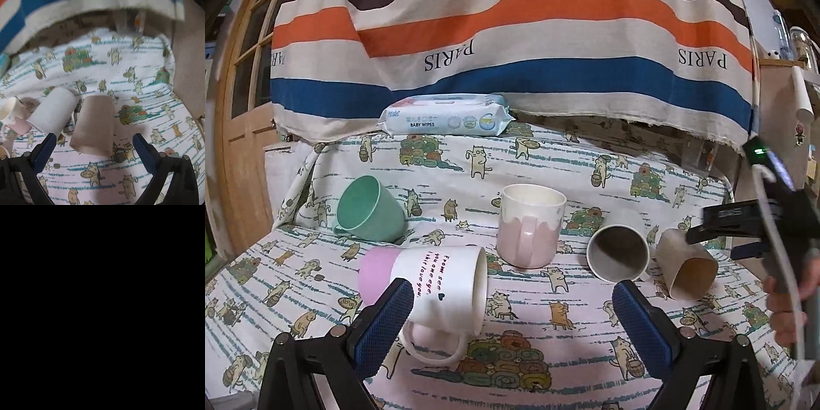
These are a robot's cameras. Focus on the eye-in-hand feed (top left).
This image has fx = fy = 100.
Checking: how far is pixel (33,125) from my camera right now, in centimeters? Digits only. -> 14.2
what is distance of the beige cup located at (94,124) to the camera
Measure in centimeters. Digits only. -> 14.8
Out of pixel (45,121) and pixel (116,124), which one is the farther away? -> pixel (116,124)
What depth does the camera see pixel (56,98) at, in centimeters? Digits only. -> 19.2
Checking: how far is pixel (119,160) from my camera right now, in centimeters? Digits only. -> 16.4
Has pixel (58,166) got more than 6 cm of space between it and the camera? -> Yes
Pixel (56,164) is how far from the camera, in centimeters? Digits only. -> 16.1
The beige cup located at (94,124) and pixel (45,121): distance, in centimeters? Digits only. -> 9.5
